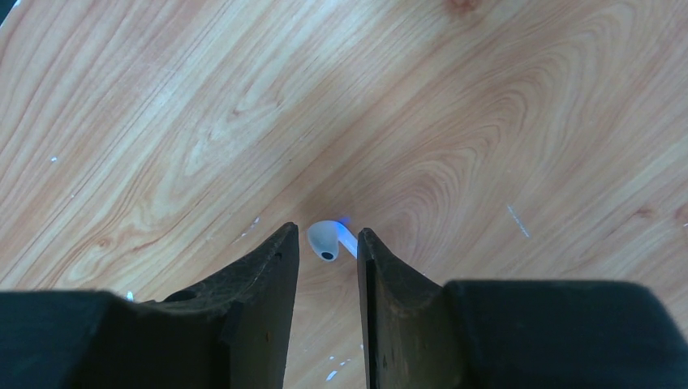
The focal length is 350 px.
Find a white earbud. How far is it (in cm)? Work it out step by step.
Location: (328, 232)
Opposite edges: (329, 220), (335, 259)
Size in the image = √((335 − 329)² + (259 − 220)²) = 39 px
True size ≈ 1.8 cm
Depth = focal length × true size ÷ size in the image = 350 × 1.8 ÷ 39 = 16.2 cm
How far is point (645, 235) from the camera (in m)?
0.180
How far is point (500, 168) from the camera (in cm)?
16.1
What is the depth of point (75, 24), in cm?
12.8
